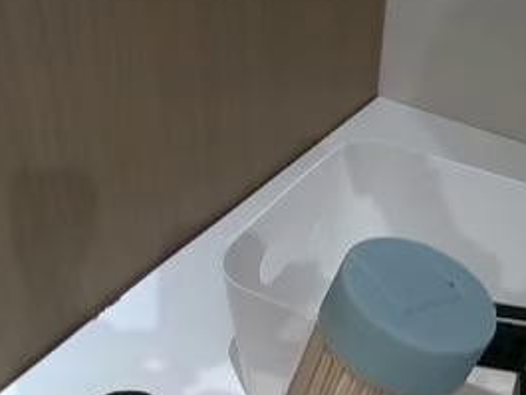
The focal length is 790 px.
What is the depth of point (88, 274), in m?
0.583
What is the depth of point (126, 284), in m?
0.630
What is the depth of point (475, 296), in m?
0.236
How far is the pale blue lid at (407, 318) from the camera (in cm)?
22.1
